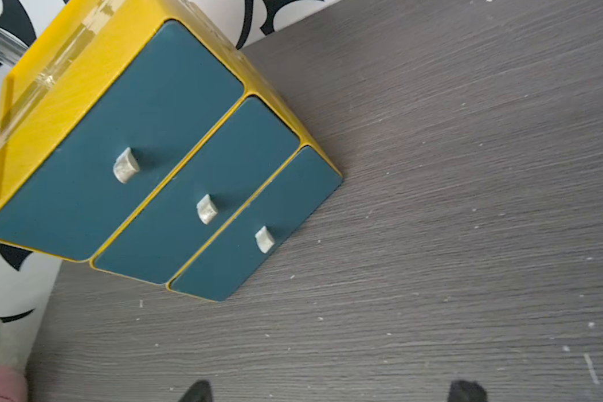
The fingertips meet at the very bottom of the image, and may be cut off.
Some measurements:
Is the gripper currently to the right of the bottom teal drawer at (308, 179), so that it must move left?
yes
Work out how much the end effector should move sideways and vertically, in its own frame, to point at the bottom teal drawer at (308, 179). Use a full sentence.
To center the bottom teal drawer at (308, 179) on the tool axis, the gripper moves 0.034 m left and 0.080 m down.
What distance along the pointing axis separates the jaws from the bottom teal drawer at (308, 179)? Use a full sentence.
Depth-wise, along the approach, the bottom teal drawer at (308, 179) lies in front of the fingers by 0.271 m.
